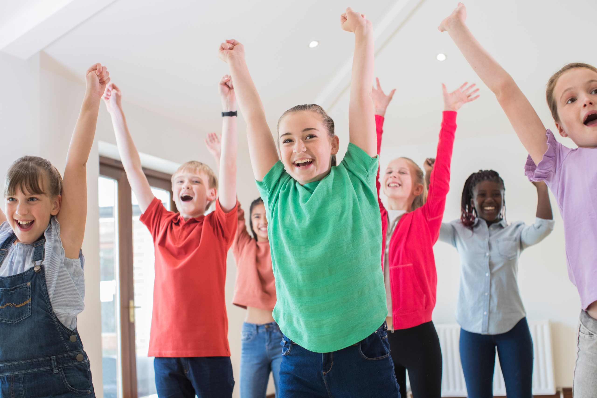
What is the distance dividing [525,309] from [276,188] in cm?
381

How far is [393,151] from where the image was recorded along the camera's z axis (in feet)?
15.8

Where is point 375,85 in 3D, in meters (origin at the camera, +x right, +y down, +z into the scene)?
(0.66, -0.98, 4.17)

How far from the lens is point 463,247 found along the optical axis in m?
2.68

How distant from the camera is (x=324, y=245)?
114cm

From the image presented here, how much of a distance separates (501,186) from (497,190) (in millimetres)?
41

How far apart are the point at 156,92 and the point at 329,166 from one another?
238 cm

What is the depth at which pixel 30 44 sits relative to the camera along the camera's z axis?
97.8 inches

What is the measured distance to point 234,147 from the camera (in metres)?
1.97

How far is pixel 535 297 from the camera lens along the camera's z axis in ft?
14.1

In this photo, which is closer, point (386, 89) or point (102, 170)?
point (102, 170)

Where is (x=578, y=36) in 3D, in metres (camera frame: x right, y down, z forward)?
(2.02, -1.17, 3.50)

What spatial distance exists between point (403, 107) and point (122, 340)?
9.79ft

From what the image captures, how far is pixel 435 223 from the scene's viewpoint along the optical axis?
216 cm

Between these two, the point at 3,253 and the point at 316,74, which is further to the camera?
the point at 316,74

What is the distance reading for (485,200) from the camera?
2682 millimetres

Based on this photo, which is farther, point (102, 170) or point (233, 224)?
point (102, 170)

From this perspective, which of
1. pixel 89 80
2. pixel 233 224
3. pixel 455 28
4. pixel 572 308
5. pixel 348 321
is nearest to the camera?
pixel 348 321

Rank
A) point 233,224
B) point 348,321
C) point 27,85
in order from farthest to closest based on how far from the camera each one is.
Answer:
point 27,85, point 233,224, point 348,321

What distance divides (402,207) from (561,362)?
9.06 feet

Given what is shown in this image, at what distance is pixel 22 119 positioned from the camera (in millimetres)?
2506

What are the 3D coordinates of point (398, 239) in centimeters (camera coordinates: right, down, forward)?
(44, 18, 214)

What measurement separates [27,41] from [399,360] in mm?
2350
